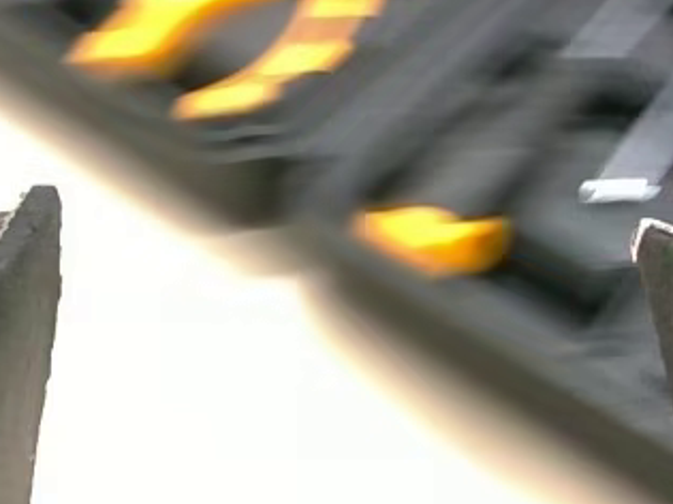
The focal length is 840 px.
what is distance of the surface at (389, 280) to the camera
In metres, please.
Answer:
About 0.188 metres
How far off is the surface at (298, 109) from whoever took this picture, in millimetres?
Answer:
About 224 millimetres
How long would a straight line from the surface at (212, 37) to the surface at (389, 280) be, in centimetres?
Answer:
About 10.2 centimetres
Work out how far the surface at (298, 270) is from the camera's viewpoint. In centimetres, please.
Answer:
About 21.4 centimetres
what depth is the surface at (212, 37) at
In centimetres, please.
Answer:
About 24.6 centimetres
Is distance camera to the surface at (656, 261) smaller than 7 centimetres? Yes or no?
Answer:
No
